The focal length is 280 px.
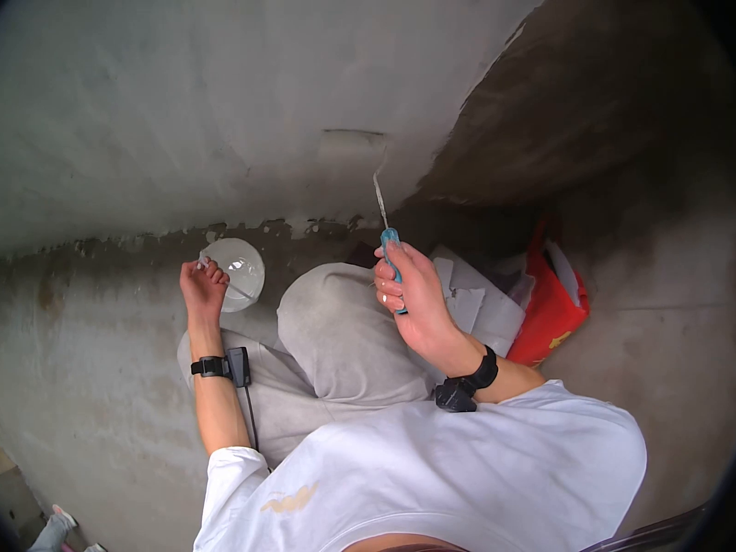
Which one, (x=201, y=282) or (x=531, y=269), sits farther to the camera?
(x=531, y=269)

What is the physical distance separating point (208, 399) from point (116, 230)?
0.826 m

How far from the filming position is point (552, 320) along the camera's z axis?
0.707 meters

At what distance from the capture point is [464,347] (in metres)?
0.317

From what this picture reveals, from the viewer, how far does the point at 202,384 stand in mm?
394

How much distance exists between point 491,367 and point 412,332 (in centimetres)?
12.2

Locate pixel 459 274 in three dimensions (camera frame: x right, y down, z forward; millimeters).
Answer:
(285, -4, 853)

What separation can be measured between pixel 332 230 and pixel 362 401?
0.595 metres

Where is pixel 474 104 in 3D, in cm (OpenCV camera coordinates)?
(17.0, -26.2, 35.8)

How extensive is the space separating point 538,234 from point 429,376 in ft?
2.123

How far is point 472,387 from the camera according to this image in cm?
33.5

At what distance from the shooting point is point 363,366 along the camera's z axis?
1.319 feet

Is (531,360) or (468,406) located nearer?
(468,406)

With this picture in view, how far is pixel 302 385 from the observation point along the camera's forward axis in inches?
21.69

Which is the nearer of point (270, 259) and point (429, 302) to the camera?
point (429, 302)

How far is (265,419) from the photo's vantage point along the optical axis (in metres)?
0.446

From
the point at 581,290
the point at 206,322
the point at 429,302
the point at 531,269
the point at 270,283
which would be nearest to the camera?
the point at 429,302

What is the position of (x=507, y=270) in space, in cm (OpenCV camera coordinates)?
(51.3, -1.7, 95.0)

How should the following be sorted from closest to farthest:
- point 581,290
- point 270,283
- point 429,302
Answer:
point 429,302, point 581,290, point 270,283

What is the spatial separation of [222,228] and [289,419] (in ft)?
2.173

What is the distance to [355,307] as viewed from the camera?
0.407 meters

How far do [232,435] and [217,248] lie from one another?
44.6 centimetres

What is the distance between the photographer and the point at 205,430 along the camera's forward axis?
35.8 centimetres
